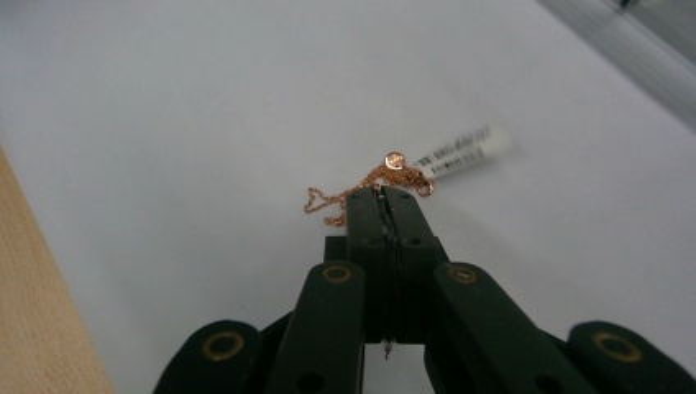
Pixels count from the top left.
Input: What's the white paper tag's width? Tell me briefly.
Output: About 1.2 cm, judging by the image.
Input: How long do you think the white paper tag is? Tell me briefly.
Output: Best guess, 3.5 cm.
